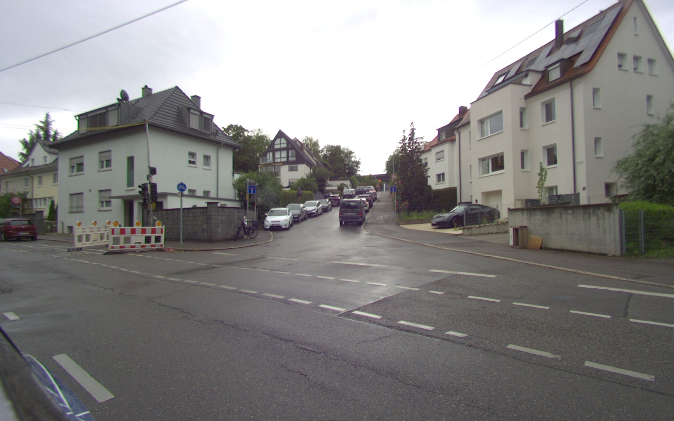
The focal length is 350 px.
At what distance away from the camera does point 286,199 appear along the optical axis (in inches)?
1371

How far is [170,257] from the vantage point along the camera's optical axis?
1308cm

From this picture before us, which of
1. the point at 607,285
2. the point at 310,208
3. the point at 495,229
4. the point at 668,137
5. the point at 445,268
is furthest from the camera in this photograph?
the point at 310,208

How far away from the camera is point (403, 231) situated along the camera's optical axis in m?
21.5

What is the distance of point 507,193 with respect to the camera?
25284mm

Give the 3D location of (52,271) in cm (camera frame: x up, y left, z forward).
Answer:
(-171, 788, 990)

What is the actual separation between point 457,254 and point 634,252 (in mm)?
5018

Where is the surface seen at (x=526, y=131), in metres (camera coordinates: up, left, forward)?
(5.46, -14.06, 25.24)

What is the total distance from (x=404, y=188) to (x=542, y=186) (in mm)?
11447

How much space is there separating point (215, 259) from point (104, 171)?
20.4 meters

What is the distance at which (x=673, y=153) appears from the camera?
11364mm

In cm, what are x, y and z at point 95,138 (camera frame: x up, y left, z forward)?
(525, 1791, 2655)

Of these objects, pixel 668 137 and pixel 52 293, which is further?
pixel 668 137

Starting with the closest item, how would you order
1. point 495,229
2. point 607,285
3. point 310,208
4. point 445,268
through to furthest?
point 607,285
point 445,268
point 495,229
point 310,208

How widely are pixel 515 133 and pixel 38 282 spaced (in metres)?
27.0

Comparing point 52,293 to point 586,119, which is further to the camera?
point 586,119

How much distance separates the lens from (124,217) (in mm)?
25363

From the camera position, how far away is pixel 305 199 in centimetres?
4251

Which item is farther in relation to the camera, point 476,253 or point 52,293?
point 476,253

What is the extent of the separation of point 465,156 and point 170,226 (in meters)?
25.5

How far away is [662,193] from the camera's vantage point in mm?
12028

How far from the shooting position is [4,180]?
159 feet

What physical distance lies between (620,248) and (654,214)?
5.30 ft
